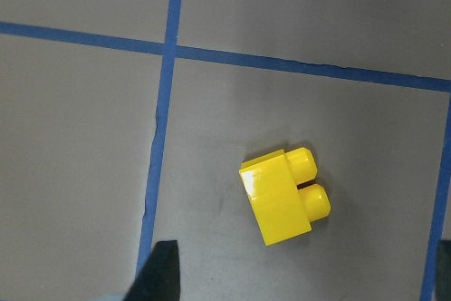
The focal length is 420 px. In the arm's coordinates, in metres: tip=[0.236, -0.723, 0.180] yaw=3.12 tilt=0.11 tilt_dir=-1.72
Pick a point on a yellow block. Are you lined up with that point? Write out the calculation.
Yellow block: at (284, 208)
Going straight down, the gripper lands at: (293, 171)
Error right in the picture ≈ -0.006 m
Error up in the picture ≈ -0.027 m
Picture right, in the arm's axes = (cos(yaw), sin(yaw)) = (cos(3.12), sin(3.12)) = (-1.000, 0.022)
Picture up, in the arm's axes = (-sin(yaw), cos(yaw)) = (-0.022, -1.000)
Move = error right × picture right + error up × picture up = -0.006 × (-1.000, 0.022) + (-0.027) × (-0.022, -1.000) = (0.007, 0.027) m
Goal = tip + move = (0.236, -0.723) + (0.007, 0.027) = (0.243, -0.696) m
Distance to move = √(0.007² + 0.027²) = 0.028 m
Lined up (within 0.02 m)? 0.028 ≥ 0.02, so no
